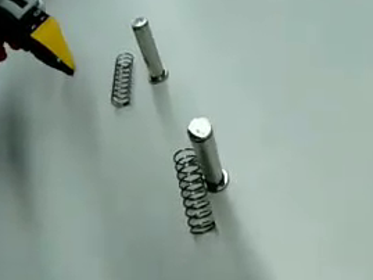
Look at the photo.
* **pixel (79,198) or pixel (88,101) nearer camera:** Pixel (79,198).
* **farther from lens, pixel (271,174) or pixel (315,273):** Pixel (271,174).
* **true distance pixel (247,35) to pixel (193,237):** 182 millimetres.
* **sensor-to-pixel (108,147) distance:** 219 millimetres.
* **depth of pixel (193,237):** 168 millimetres.
